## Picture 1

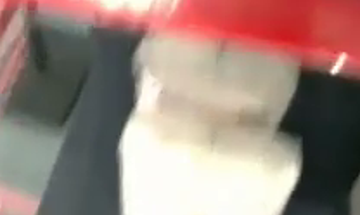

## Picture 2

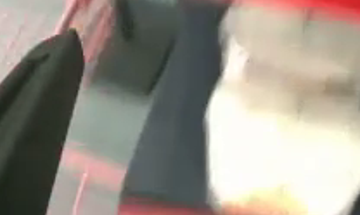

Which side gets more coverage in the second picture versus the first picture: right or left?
left

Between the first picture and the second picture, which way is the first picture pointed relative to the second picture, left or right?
right

